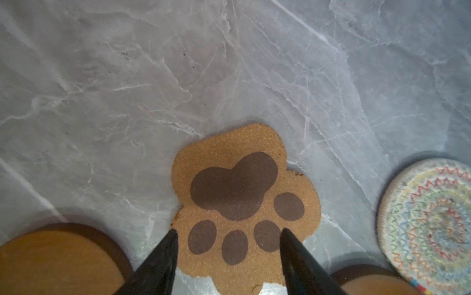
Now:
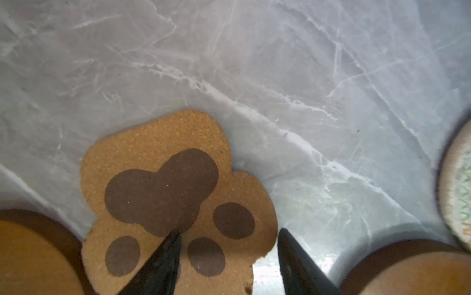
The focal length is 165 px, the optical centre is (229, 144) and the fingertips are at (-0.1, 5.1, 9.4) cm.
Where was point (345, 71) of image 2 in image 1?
[312, 137]
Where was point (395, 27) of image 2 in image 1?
[345, 109]
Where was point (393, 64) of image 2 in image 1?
[344, 134]
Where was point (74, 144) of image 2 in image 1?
[102, 179]
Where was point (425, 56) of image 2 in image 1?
[366, 131]
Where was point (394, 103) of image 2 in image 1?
[345, 161]
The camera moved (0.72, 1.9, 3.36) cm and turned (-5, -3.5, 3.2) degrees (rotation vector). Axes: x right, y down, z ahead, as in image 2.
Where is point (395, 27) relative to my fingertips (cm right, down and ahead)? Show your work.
Same point in image 1: (345, 109)
Lens distortion: small
Corrected for the turn = (345, 109) rotated by (5, 3.5, -3.2) degrees = (361, 84)
Disparity in y = 84 - 27 = 57 px
Pixels from centre = 84 - 144 = -60 px
Depth = (focal length * move down - pixels from centre * move ahead) / disparity = (165 * 1.9 - (-60) * 3.36) / 57 = (313.5 - (-201.6)) / 57 = 515.1 / 57 = 9.0 cm
Right of the camera: about 9.0 cm
Down from the camera: about -6.0 cm
Offset = (right, down, depth) - fingertips = (9.0, -6.0, 9.0) - (-0.1, 5.1, 9.4) = (9.1, -11.1, -0.4) cm
Between the fingers? no
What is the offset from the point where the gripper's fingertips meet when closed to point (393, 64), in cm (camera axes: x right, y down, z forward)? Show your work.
Same point in image 1: (344, 134)
Lens distortion: small, but non-square pixels can throw off triangulation
Depth by eye: about 9.8 cm
Right of the camera: about 9.7 cm
Down from the camera: about -4.4 cm
Offset = (right, down, depth) - fingertips = (9.7, -4.4, 9.8) - (-0.1, 5.1, 9.4) = (9.8, -9.5, 0.4) cm
Between the fingers? no
